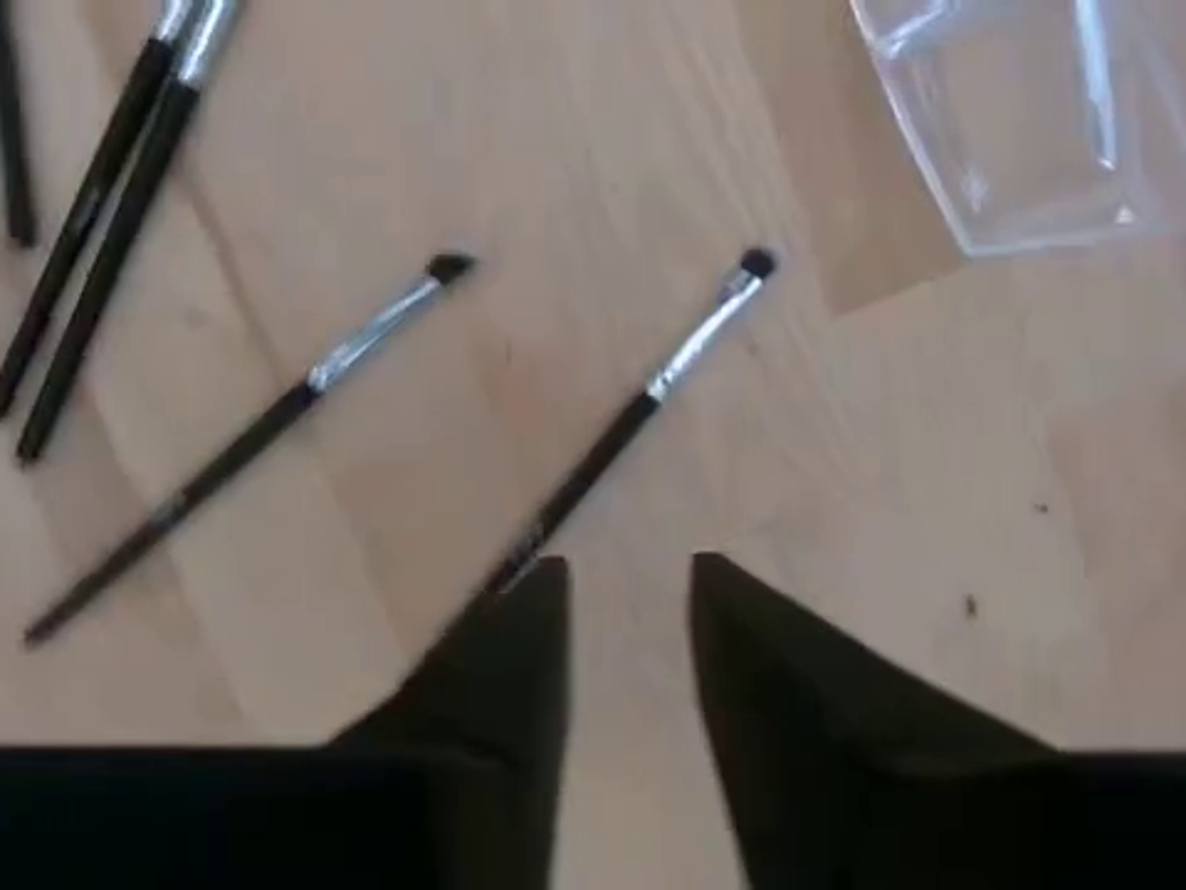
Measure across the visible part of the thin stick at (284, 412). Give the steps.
Actual size ≈ 15.1 cm
Opposite edges: (25, 643), (463, 254)
Size in pixels = √((463 - 25)² + (643 - 254)²) = 586 px
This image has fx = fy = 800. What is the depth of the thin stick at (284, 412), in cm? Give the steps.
Distance = focal length × actual size / size in pixels = 800 × 15.1 / 586 = 20.6 cm
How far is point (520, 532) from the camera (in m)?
0.212
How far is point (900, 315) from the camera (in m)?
0.209
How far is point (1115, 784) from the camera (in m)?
0.036
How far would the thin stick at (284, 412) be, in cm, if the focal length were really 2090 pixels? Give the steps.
Distance = focal length × actual size / size in pixels = 2090 × 15.1 / 586 = 53.9 cm
